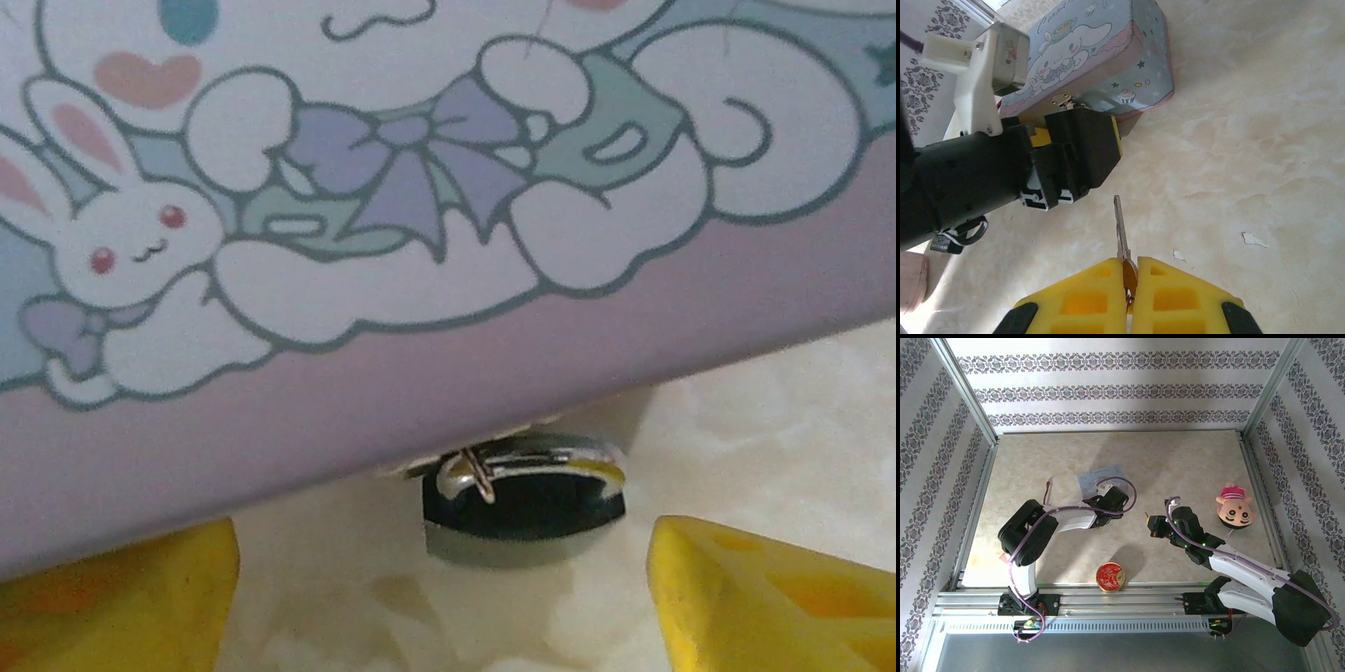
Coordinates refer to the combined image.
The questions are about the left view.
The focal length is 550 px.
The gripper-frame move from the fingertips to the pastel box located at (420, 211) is 0.002 m to the left, 0.061 m up and 0.022 m back.
